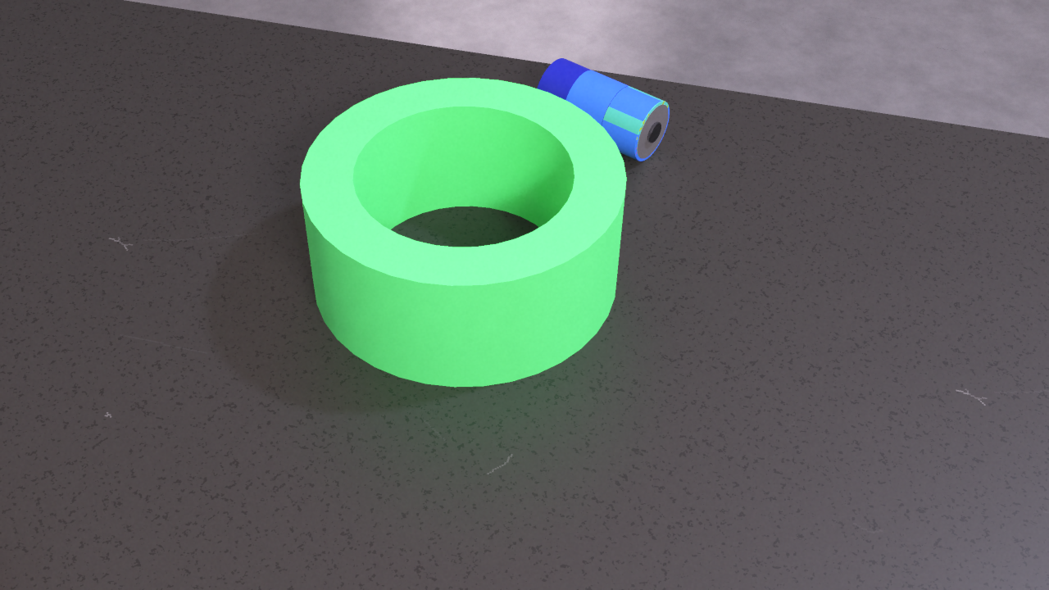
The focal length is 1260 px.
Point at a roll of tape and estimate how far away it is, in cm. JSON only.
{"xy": [464, 289], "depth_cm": 39.6}
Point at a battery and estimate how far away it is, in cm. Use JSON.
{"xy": [610, 106], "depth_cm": 50.5}
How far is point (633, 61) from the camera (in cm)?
175.1
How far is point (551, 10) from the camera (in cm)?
183.9
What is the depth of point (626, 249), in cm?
47.9
